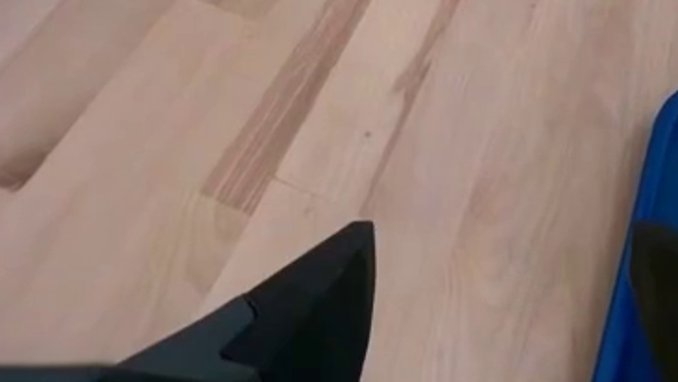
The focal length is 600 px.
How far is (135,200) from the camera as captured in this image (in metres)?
0.281

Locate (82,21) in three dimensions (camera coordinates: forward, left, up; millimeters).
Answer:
(314, 125, 85)

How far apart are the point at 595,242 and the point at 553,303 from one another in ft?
0.135

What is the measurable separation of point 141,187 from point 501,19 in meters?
0.215

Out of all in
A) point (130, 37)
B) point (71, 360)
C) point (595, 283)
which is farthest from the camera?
point (130, 37)

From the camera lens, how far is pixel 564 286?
279 millimetres

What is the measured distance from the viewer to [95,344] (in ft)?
0.844

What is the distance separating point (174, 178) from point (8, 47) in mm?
104

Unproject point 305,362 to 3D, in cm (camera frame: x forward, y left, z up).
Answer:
(7.3, 0.3, -2.0)

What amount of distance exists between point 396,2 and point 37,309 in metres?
0.227

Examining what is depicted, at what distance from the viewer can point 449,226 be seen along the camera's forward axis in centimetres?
28.7

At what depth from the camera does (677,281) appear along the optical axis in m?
0.081

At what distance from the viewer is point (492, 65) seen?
32.6 centimetres

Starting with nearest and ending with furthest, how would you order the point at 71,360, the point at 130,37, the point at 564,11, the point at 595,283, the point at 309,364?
the point at 309,364 < the point at 71,360 < the point at 595,283 < the point at 130,37 < the point at 564,11

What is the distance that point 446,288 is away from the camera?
0.903ft

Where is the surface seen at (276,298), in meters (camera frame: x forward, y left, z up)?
(0.077, 0.007, -0.013)

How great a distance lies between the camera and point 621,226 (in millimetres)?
294

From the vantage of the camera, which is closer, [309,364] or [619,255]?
[309,364]

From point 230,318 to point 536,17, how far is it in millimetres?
324

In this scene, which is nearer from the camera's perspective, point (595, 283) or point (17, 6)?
point (595, 283)

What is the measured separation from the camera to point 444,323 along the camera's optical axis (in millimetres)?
269

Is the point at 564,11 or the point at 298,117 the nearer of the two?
the point at 298,117

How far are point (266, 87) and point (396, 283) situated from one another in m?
0.117
